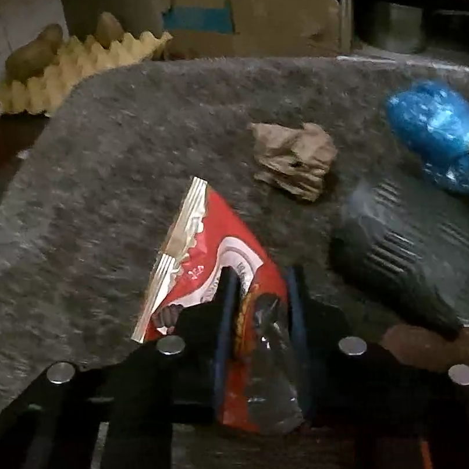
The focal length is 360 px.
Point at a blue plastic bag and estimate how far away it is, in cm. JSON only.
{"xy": [441, 132], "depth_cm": 16.4}
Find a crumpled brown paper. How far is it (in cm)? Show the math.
Pixel: (294, 162)
Edge pixels: (255, 163), (333, 163)
Apparent span = 333 - 255 = 78 px
Actual span ≈ 4.5 cm
Distance from the camera = focal length * actual span / apparent span = 360 * 4.5 / 78 = 20.8 cm
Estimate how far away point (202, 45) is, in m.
0.678
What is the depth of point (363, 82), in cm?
31.2
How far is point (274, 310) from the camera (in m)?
0.109
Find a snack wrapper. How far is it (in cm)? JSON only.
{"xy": [210, 261], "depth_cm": 13.2}
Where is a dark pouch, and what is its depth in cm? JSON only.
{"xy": [411, 249], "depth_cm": 13.8}
